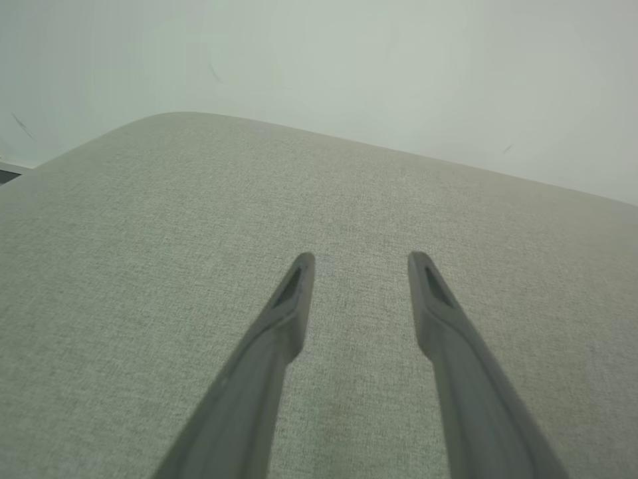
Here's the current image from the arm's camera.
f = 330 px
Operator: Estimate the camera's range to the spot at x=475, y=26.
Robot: 51.2 cm.
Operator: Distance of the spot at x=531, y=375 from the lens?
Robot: 18.2 cm.
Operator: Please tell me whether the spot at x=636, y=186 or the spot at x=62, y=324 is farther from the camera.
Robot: The spot at x=636, y=186.
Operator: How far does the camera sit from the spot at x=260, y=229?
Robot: 26.3 cm.
